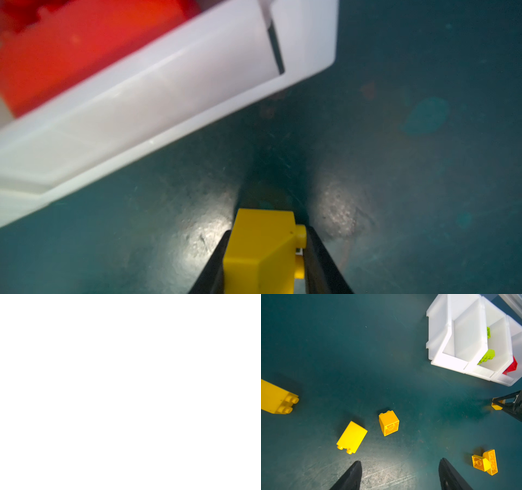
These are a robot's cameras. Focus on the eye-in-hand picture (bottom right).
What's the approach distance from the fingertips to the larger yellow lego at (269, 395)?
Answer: About 6.5 centimetres along the axis.
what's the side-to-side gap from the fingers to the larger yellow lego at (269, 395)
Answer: Roughly 17.0 centimetres left for the larger yellow lego at (269, 395).
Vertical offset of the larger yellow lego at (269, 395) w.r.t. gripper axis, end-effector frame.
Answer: The larger yellow lego at (269, 395) is 2.4 centimetres up.
